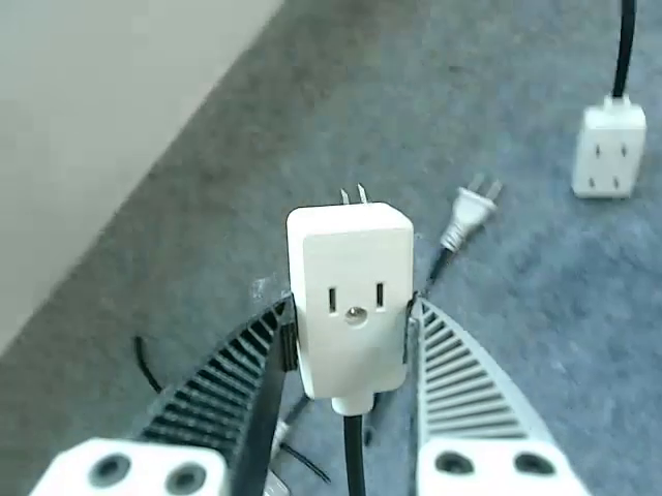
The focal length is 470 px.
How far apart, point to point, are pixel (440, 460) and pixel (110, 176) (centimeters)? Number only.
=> 40.3
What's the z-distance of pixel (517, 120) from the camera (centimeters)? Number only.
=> 30.2
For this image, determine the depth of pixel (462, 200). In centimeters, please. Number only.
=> 30.5
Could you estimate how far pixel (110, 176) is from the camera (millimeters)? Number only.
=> 406
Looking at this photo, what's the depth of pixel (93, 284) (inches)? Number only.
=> 16.9
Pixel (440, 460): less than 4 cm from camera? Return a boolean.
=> False
